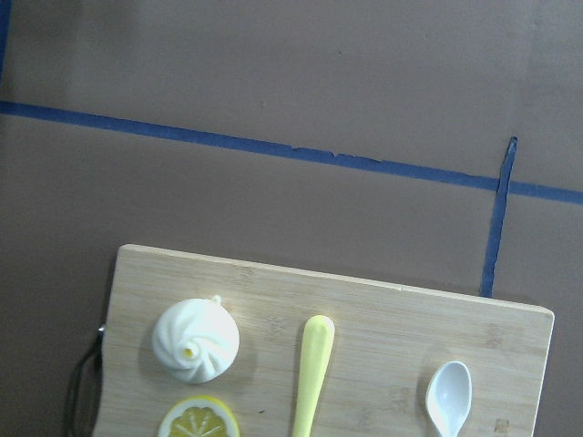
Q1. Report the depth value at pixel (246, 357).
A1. About 31.3cm.

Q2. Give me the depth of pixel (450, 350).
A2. It's about 31.7cm away.

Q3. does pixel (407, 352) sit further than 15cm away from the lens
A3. Yes.

